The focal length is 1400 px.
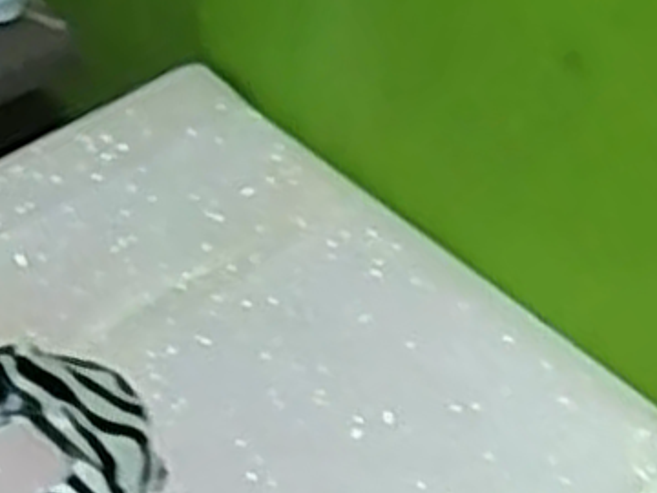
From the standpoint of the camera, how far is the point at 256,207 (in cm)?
91.1

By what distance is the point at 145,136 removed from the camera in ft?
3.084

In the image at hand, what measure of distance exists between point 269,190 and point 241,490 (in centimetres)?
24.3

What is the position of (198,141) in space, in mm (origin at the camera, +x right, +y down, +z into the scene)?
(-88, -71, 943)

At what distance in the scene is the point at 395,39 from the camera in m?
0.867

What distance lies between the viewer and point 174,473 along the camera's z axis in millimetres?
748

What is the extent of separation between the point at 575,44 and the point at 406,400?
0.220 m

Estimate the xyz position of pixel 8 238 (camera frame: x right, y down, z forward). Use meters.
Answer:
(-0.197, -0.005, 0.849)

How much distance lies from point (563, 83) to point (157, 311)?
0.267 meters

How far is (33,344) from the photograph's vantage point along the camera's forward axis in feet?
2.532

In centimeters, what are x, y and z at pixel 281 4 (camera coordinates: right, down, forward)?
(-3.2, -16.4, 95.5)

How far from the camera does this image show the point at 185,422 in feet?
2.549

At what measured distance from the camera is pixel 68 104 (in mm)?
1006

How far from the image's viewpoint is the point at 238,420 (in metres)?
0.784

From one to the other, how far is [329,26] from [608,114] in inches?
8.82

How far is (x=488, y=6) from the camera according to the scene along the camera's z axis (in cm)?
78.7

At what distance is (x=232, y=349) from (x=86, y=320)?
8.9 centimetres
